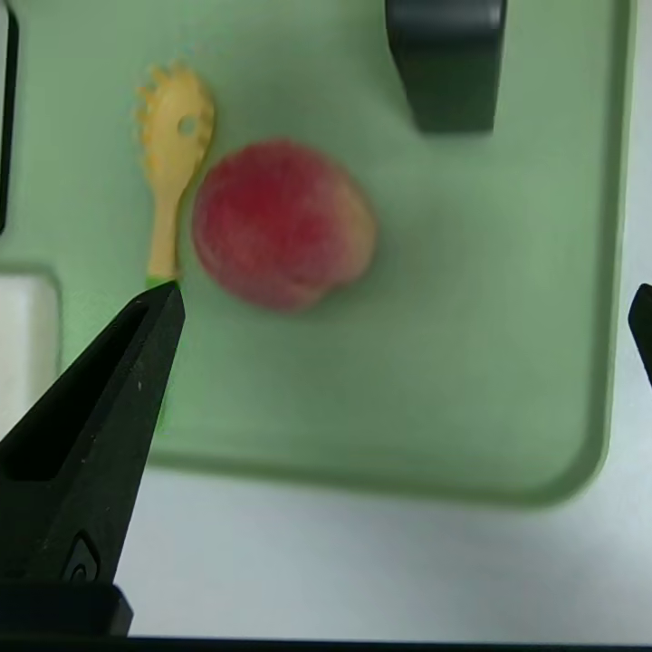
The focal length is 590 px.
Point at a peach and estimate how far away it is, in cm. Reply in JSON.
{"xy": [280, 222], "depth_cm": 21.2}
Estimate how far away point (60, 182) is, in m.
0.312
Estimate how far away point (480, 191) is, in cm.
27.3
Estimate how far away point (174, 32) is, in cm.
30.5
